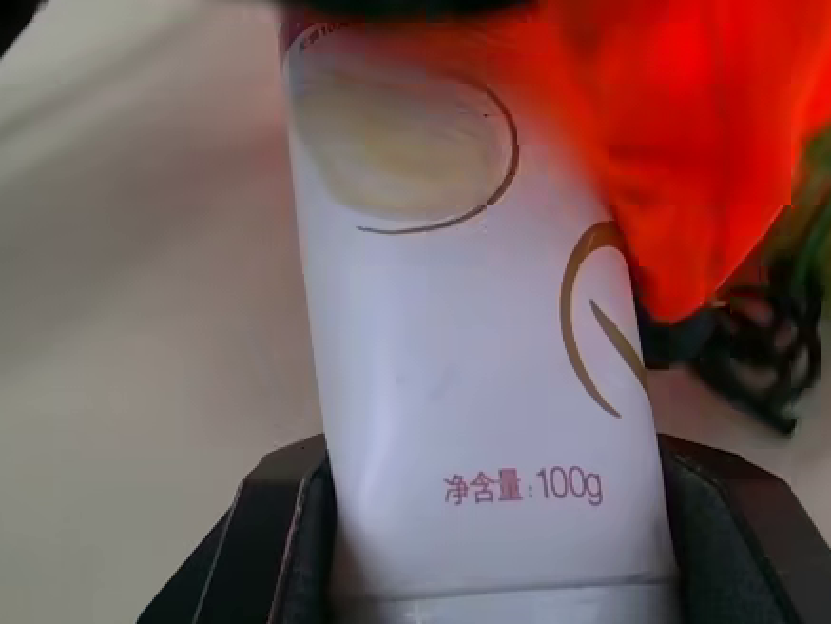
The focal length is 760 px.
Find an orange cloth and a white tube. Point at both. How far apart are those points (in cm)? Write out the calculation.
Orange cloth: at (712, 151), depth ~ 9.0 cm
White tube: at (508, 594), depth ~ 7.2 cm
Offset across the image ~ 5.6 cm
Depth offset = 9.0 - 7.2 = 1.8 cm
Distance = sqrt(offset across the image**2 + depth offset**2) = sqrt(5.6**2 + 1.8**2) = 5.9 cm
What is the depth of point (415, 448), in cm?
7.8
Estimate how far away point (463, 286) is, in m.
0.08
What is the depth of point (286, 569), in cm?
6.9
